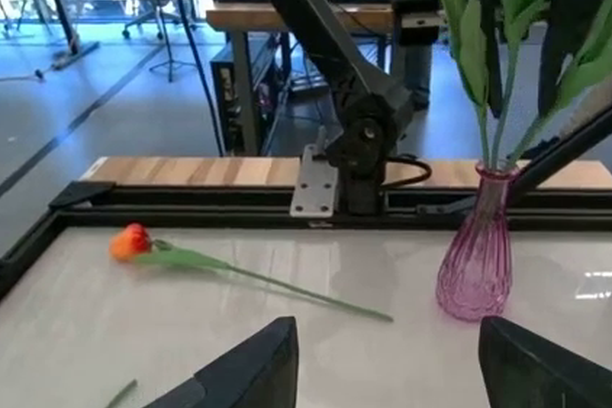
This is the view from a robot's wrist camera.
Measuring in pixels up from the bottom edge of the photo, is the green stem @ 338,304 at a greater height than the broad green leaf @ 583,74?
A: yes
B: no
B: no
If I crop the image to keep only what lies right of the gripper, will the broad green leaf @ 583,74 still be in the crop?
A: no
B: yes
B: yes
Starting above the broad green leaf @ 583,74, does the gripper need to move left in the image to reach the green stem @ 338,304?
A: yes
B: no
A: yes
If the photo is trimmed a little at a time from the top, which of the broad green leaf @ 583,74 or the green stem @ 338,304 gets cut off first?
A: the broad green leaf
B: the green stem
A: the broad green leaf
